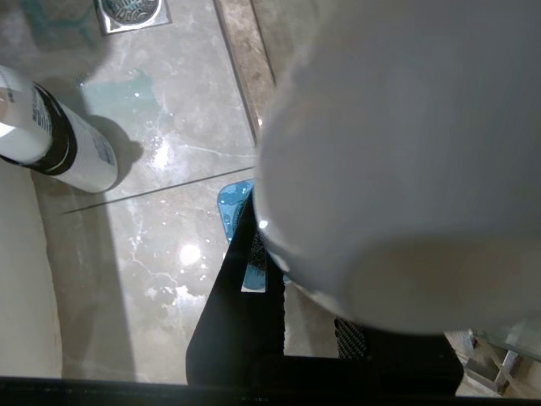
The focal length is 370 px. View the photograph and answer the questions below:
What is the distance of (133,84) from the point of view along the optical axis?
51.8 centimetres

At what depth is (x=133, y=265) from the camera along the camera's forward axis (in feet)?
1.609

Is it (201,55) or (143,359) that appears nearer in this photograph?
(143,359)

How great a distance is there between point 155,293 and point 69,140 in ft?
0.758

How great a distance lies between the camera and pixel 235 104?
534 millimetres

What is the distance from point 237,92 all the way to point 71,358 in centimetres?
42.6

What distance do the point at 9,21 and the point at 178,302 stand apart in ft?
1.501

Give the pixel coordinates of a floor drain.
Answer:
(129, 11)

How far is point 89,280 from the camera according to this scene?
1.583 feet

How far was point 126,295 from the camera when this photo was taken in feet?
1.594

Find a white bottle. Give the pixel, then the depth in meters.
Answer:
(28,135), 0.293 meters

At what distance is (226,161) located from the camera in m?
0.522

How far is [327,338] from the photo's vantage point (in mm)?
508

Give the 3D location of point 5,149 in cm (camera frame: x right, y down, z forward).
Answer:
(-21.3, -4.3, 29.3)

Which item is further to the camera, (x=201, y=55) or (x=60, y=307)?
(x=201, y=55)

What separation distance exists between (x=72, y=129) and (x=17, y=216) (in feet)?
0.521

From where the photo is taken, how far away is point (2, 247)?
39.9 centimetres

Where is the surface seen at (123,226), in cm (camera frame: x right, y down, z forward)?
(-19.8, 3.1, 49.4)

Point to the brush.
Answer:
[445, 169]
